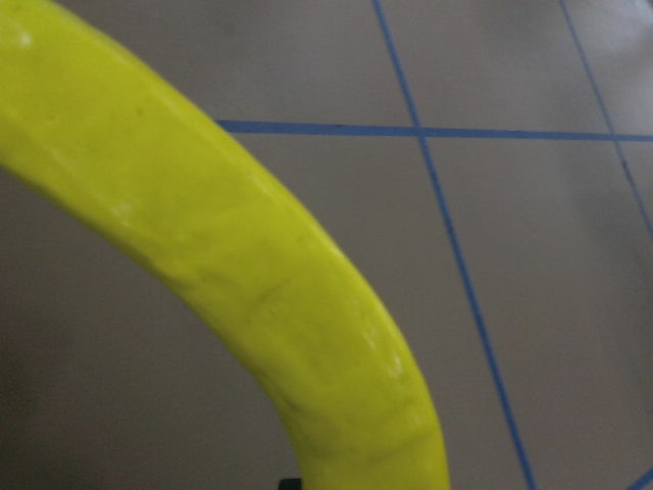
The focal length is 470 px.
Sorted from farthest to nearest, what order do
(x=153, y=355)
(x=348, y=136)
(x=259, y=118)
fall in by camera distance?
(x=348, y=136) → (x=259, y=118) → (x=153, y=355)

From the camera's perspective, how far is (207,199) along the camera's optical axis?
0.376 ft

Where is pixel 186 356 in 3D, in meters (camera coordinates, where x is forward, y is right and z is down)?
(0.311, -0.092, 0.072)

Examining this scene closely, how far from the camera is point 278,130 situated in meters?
0.401

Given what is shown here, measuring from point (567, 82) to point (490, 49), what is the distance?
0.628ft

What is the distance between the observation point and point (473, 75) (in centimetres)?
59.6

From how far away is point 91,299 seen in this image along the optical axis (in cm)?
28.9

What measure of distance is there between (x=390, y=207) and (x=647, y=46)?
92.4cm

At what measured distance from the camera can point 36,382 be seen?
26.3 cm

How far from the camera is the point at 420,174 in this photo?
0.488 m

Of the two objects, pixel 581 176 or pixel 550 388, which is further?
pixel 581 176

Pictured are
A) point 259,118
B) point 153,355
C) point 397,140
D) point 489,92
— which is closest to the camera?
point 153,355

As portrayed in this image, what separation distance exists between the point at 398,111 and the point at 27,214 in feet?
1.157

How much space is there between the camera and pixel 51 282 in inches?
11.02

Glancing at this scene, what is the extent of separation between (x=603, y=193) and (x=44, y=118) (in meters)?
0.770

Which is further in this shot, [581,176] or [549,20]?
[549,20]

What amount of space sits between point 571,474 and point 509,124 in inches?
16.29

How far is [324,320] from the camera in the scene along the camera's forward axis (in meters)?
0.122

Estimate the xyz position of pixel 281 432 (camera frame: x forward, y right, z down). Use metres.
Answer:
(0.333, -0.032, 0.130)

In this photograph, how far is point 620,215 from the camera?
2.362ft

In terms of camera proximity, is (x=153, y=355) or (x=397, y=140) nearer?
(x=153, y=355)

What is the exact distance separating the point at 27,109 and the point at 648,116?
106.3 centimetres

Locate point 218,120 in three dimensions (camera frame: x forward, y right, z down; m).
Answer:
(0.371, -0.084, -0.099)
